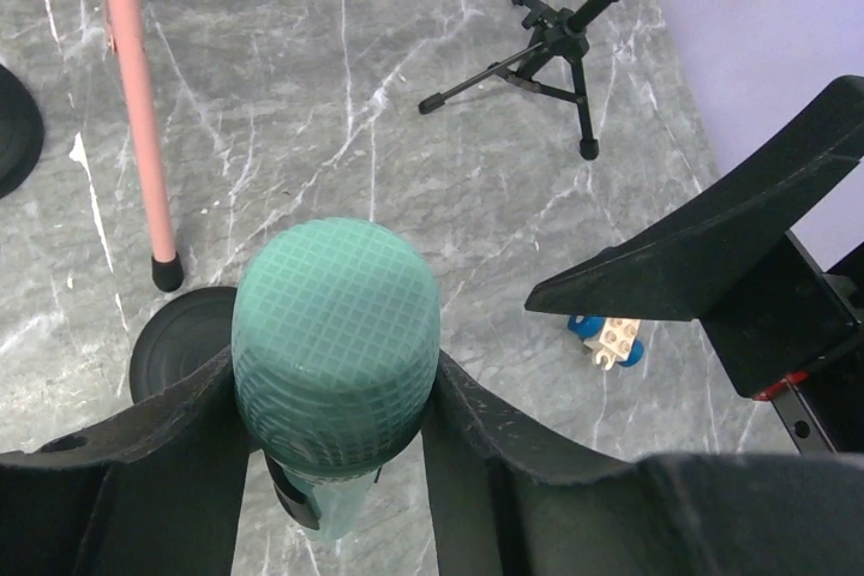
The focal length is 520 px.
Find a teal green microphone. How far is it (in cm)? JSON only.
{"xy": [336, 312], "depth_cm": 9.9}
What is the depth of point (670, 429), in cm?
46.6
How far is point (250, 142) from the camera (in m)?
0.392
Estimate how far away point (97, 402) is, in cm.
32.8
